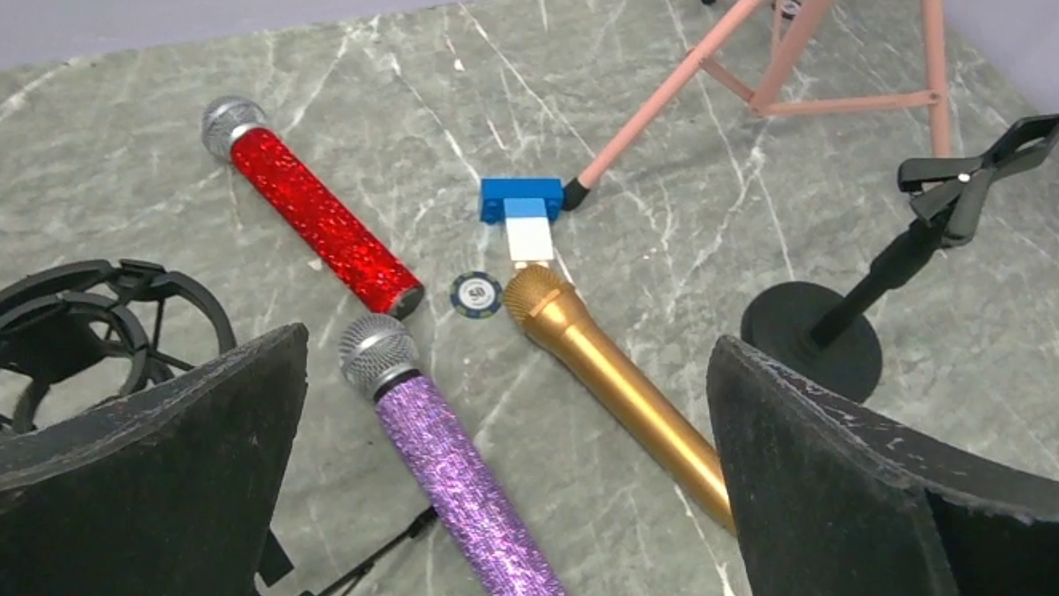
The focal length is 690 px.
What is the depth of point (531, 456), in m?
0.459
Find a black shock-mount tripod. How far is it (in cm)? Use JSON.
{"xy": [56, 345], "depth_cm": 23.2}
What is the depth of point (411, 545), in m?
0.418
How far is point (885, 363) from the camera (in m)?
0.541
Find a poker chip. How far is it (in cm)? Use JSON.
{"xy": [478, 294], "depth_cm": 51.9}
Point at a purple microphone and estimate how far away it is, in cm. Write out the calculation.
Pixel: (473, 500)
Endpoints: (432, 505), (489, 470)
Apparent span = √((489 − 432)² + (505 − 470)²) = 67 px
True span ≈ 3.9 cm
Distance = focal length × true span ÷ apparent span = 690 × 3.9 ÷ 67 = 40.2 cm
